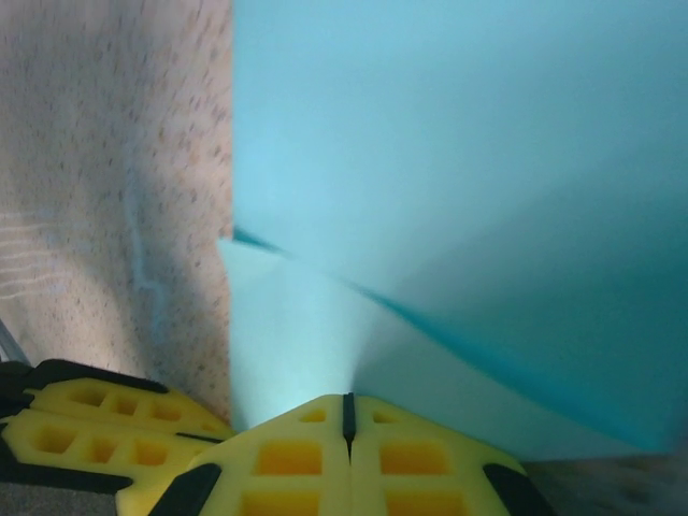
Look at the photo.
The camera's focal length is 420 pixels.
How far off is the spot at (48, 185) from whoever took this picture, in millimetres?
Roughly 233 mm.
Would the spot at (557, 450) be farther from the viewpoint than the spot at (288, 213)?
No.
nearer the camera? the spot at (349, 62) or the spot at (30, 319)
The spot at (349, 62).
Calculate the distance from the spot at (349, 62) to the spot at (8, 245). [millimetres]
Roughly 397 mm.
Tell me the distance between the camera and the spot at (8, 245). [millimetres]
Roughly 353 mm.
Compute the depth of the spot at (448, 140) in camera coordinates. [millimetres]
Roughly 68 mm.
